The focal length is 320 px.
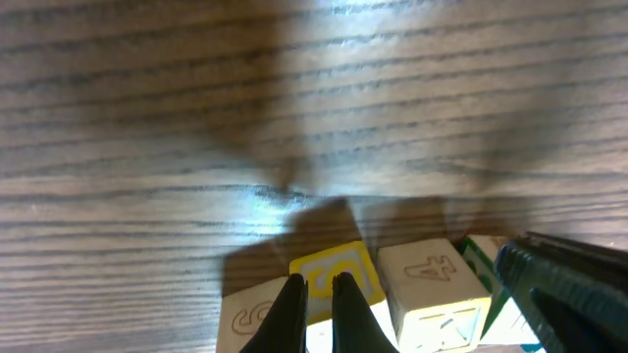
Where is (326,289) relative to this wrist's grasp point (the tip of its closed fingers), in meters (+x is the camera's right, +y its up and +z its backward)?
(0.005, -0.005, -0.014)

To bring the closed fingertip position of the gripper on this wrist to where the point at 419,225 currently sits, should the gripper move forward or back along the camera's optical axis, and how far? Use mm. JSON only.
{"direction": "forward", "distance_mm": 28}

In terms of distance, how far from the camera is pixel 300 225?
0.378ft

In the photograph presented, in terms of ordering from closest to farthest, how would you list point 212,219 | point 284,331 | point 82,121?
1. point 284,331
2. point 82,121
3. point 212,219

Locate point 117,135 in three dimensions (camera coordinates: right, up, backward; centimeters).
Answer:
(-5.7, 1.2, -9.1)

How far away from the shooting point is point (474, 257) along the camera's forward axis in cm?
12.4

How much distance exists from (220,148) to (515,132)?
0.10m

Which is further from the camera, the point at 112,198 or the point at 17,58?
the point at 112,198

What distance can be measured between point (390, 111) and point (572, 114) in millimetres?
67

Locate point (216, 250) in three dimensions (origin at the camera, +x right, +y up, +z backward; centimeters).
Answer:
(-3.6, -2.7, -11.5)

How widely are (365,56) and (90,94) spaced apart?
76 mm

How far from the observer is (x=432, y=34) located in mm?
90

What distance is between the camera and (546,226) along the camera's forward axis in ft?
0.44

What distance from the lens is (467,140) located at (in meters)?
0.11

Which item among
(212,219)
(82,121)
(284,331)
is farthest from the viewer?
(212,219)

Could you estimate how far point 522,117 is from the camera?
10.7 centimetres

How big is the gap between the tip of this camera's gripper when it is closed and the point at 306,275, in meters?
0.02

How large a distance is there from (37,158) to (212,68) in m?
0.06

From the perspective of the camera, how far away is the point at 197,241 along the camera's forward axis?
0.11 metres

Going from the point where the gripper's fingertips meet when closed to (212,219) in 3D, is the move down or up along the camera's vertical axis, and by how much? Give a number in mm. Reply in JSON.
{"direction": "up", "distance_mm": 19}

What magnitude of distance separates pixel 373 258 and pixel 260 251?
4.5 cm

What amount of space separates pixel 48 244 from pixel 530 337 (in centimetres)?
17.5

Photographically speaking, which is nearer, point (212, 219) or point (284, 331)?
point (284, 331)

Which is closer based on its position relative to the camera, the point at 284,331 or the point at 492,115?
the point at 284,331

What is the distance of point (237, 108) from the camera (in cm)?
9.2

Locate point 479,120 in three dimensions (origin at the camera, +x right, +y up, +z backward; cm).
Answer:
(5.4, 1.9, -10.5)

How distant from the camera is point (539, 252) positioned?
0.09m
